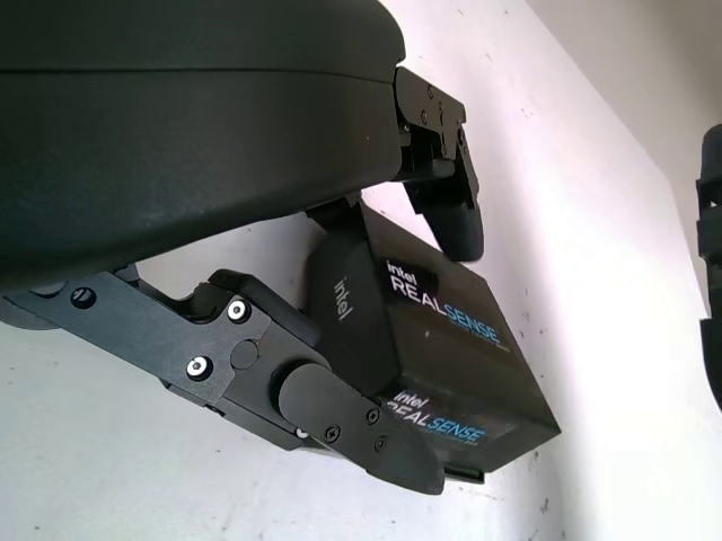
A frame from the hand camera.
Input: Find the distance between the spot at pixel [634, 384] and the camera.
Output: about 0.415 metres
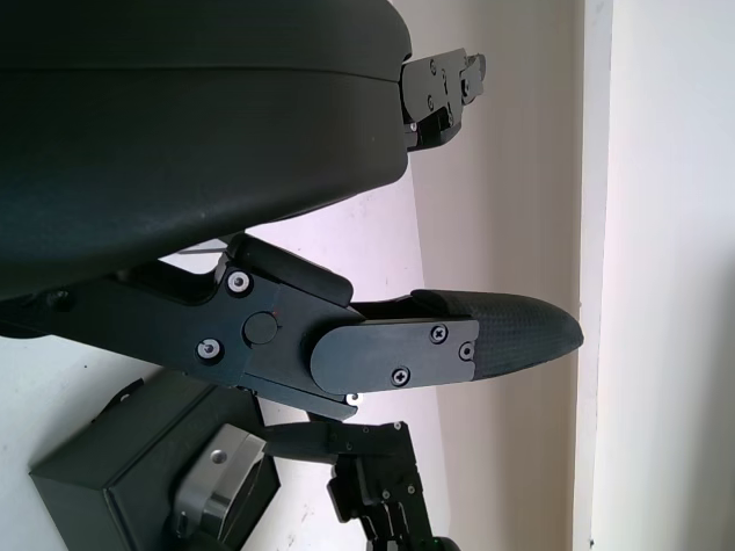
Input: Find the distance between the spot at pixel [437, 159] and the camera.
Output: about 0.590 metres
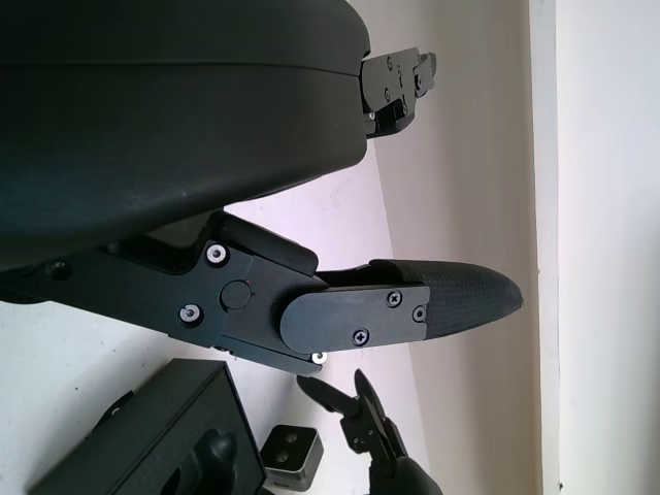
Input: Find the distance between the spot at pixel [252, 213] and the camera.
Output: about 0.316 metres
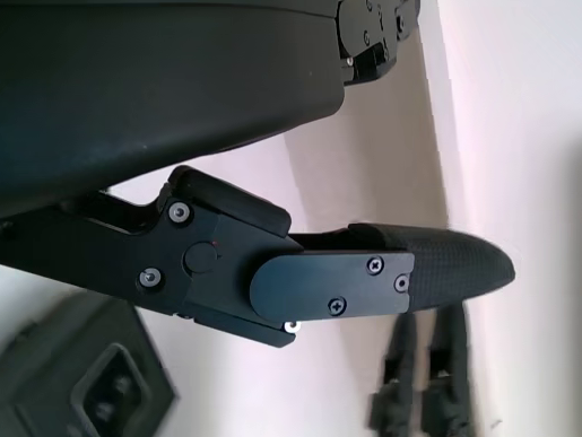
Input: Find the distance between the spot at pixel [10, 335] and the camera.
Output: about 0.209 metres
